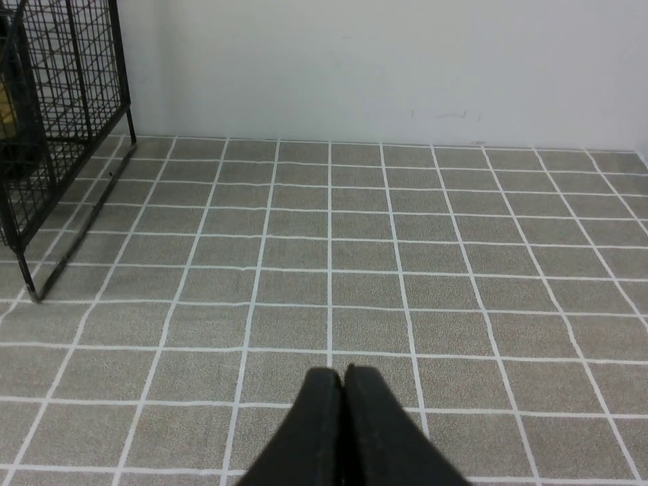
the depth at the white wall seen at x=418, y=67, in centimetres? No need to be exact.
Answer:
54cm.
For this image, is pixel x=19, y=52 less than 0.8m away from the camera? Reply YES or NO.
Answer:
YES.
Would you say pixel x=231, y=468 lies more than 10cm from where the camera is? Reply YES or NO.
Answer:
YES.
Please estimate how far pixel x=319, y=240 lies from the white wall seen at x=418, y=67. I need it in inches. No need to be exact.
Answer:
8in.
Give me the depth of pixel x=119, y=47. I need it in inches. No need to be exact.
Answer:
20in.
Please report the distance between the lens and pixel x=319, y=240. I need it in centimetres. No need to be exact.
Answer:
44cm.
